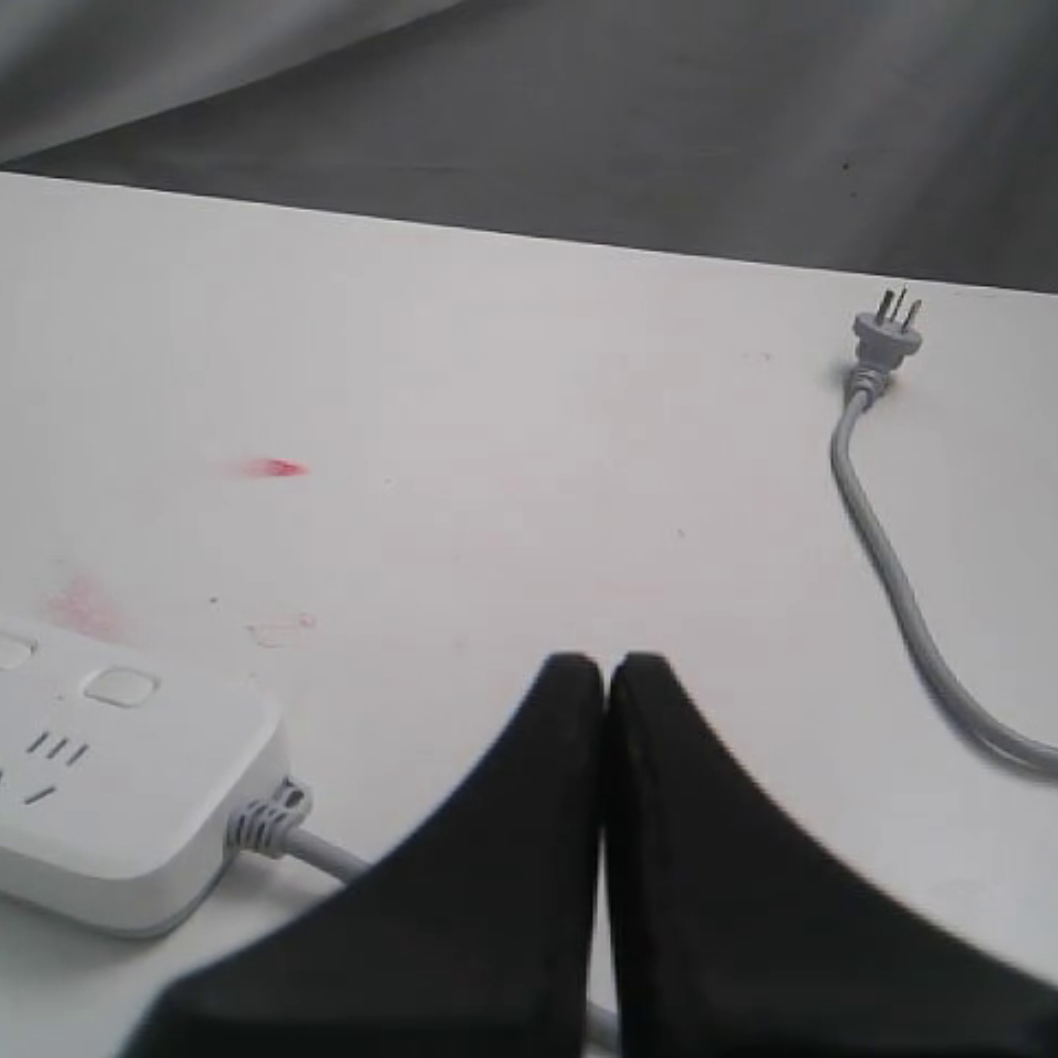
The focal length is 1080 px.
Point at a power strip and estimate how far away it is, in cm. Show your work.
Location: (71, 772)
Edges: (18, 897), (99, 643)
Apparent span = √((99 − 18)² + (897 − 643)²) = 267 px
Real span ≈ 7.5 cm
Distance from the camera = focal length × real span ÷ apparent span = 1080 × 7.5 ÷ 267 = 30.3 cm
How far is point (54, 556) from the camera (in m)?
0.406
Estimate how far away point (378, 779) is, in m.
0.331
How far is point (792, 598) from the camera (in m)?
0.415
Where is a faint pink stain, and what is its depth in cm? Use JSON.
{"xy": [80, 607], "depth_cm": 38.4}
